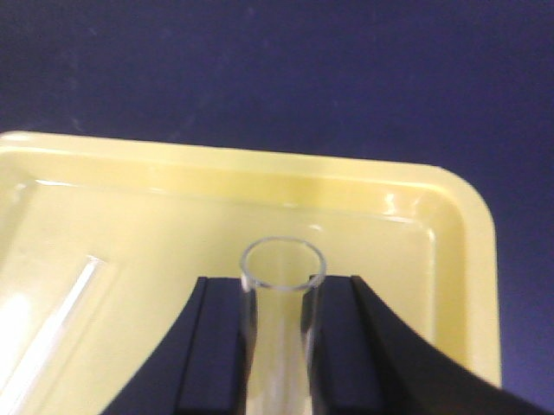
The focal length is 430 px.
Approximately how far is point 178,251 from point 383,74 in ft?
0.617

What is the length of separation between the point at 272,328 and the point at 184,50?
0.943ft

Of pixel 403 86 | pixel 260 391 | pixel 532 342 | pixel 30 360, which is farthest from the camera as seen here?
pixel 403 86

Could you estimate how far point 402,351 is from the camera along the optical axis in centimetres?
7.6

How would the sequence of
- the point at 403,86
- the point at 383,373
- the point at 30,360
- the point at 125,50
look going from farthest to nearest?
1. the point at 125,50
2. the point at 403,86
3. the point at 30,360
4. the point at 383,373

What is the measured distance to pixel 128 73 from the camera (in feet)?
1.123

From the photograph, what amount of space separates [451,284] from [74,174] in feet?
0.817

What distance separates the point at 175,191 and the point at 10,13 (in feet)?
0.862

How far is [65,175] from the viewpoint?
0.300 meters

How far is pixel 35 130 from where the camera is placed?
0.332 meters

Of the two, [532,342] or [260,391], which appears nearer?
[260,391]

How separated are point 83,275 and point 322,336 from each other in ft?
0.765

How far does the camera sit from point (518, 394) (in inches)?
8.44

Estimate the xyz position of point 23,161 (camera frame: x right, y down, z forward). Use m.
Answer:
(-0.171, -0.022, 0.293)

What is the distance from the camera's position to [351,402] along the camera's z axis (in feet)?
0.237

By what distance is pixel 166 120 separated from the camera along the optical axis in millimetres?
317

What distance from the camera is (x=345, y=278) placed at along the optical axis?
108 mm

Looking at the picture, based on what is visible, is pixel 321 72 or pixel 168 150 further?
pixel 321 72

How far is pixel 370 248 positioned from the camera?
256 mm

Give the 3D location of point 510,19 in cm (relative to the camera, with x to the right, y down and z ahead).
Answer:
(16.8, -12.6, 31.1)

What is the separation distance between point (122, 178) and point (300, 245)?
0.680 feet

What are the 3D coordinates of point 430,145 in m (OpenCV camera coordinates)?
(0.100, -0.031, 0.280)

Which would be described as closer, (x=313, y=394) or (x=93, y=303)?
(x=313, y=394)
